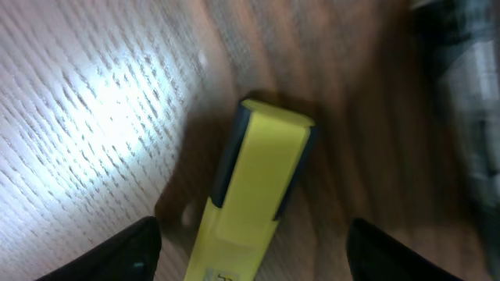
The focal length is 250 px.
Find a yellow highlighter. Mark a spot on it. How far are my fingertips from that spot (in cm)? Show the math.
Where the fingertips would meet: at (249, 230), depth ≈ 9.5 cm
Yellow highlighter: at (273, 133), depth ≈ 6.9 cm
Forward = object depth - fingertip depth = 6.9 - 9.5 = -2.6 cm
Right of the fingertips ≈ 0.7 cm
Down from the fingertips ≈ -3.6 cm
Total distance = sqrt(forward^2 + right^2 + down^2) = sqrt((-2.6)^2 + 0.7^2 + (-3.6)^2) = 4.5 cm
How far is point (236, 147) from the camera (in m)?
0.071
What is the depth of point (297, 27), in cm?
7.0
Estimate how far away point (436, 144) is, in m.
0.083
